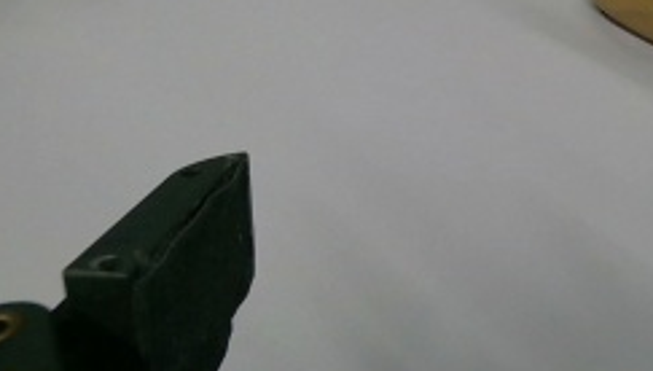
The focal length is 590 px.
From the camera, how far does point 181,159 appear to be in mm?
235

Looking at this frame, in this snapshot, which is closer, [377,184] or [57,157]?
[377,184]

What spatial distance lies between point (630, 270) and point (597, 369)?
3.5cm

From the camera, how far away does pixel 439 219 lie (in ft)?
0.648

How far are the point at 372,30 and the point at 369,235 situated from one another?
4.49 inches

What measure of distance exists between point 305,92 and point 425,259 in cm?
9.7

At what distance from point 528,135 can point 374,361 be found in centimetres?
10.3

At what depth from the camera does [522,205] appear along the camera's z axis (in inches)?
7.65

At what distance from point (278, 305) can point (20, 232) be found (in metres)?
0.102

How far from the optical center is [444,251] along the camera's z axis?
0.620 ft

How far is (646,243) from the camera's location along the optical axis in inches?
6.98

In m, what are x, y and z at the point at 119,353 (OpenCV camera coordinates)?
(-0.022, 0.018, 0.070)

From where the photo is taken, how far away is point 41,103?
0.885ft

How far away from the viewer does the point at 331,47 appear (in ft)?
0.872

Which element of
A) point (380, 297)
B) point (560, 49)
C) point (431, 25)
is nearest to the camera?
point (380, 297)

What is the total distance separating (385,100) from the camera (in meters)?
0.238

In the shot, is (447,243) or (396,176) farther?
(396,176)

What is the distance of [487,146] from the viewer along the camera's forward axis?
0.214 meters

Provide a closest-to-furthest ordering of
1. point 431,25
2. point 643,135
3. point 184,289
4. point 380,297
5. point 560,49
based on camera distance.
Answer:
point 184,289 → point 380,297 → point 643,135 → point 560,49 → point 431,25

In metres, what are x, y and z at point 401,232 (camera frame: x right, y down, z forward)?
(0.026, 0.016, 0.196)

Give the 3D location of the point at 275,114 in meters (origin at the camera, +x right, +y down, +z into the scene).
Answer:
(-0.020, -0.029, 0.243)

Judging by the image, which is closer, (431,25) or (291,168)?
(291,168)

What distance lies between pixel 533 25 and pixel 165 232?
0.227 metres
